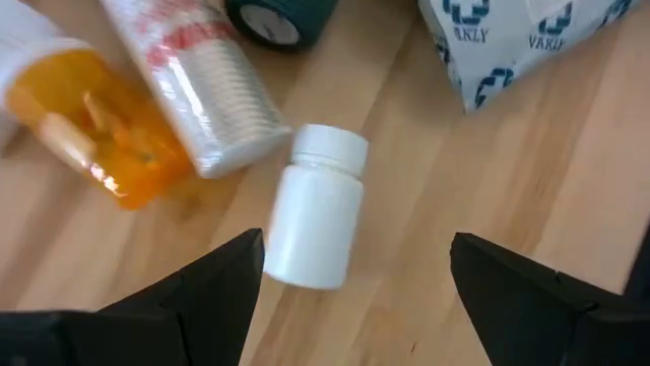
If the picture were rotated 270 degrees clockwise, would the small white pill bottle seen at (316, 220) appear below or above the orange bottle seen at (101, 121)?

above

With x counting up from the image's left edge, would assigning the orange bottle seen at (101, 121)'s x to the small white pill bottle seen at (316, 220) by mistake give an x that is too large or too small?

too small

